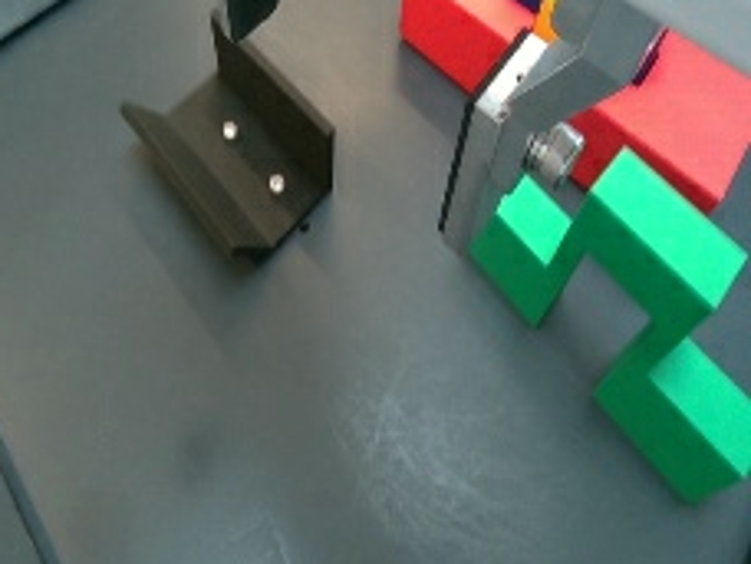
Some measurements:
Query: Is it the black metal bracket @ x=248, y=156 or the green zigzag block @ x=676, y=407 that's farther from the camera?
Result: the black metal bracket
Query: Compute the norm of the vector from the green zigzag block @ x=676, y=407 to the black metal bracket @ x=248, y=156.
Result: 27.4 cm
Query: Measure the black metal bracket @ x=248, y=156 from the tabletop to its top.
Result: 4.6 cm
